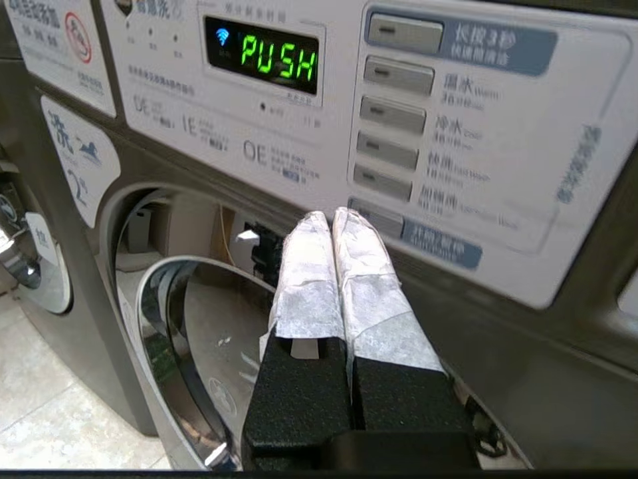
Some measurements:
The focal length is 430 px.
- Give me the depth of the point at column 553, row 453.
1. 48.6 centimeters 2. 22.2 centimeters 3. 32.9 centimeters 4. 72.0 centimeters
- 2
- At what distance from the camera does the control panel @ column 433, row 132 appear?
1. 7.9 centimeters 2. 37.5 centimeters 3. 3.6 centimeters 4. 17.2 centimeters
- 4
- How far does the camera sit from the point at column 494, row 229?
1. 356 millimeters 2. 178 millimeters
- 2
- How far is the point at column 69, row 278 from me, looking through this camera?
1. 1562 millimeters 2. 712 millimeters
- 2
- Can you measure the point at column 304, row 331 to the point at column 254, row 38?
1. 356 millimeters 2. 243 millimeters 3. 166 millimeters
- 3
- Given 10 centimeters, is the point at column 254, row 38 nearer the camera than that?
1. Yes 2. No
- 2
